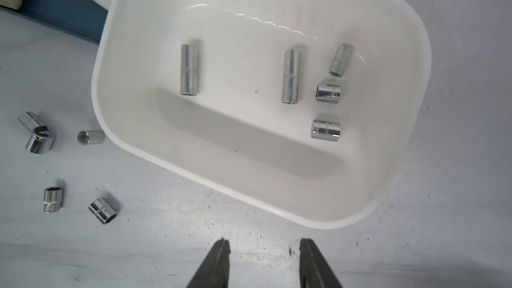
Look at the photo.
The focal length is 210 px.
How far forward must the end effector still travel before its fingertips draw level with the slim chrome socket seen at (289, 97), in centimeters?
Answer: Roughly 13.6 centimeters
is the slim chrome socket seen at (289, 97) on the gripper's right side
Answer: Yes
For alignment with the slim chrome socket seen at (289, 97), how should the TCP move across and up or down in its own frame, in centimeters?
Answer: Right by 2.2 centimeters, up by 2.7 centimeters
